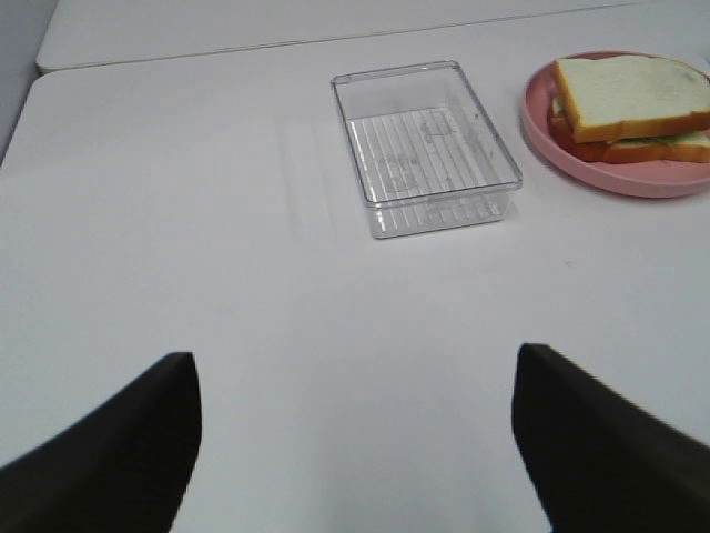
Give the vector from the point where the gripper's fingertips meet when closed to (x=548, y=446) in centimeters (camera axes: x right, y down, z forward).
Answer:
(3.7, 0.7, -1.7)

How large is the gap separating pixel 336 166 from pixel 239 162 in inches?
3.85

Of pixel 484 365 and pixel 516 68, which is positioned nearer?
pixel 484 365

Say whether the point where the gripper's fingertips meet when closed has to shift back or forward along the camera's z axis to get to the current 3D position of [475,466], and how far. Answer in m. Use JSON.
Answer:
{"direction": "forward", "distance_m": 0.228}

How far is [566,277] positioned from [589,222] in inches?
2.70

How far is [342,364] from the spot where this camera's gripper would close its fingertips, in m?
0.283

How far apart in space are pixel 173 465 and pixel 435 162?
1.529 feet

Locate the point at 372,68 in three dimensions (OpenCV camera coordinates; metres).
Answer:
(0.023, -0.206, 0.650)

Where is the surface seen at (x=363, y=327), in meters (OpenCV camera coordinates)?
(0.008, 0.065, 0.418)

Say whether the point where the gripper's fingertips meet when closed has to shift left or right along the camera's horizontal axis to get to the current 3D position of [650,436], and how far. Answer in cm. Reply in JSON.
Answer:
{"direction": "right", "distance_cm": 4.4}

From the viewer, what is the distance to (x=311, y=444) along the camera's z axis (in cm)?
36.0

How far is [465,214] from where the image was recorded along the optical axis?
472 millimetres

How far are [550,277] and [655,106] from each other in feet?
0.648

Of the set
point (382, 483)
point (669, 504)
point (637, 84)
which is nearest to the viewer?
point (669, 504)

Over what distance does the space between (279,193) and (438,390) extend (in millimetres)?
238

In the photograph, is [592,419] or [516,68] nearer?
[592,419]

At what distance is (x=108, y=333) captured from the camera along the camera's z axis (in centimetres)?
42.0

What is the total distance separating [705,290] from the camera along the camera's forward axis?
17.02 inches

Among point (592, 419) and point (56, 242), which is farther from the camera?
point (56, 242)

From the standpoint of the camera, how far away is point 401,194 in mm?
511

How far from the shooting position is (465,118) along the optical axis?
0.556 m

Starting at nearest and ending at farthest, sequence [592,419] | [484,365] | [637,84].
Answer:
[592,419] < [484,365] < [637,84]

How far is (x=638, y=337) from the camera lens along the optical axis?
406 millimetres

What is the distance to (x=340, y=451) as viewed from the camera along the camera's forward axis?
357 millimetres

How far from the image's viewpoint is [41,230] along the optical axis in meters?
0.492

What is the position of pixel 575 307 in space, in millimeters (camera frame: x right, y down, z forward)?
(172, 50, 425)

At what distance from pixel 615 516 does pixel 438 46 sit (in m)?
0.663
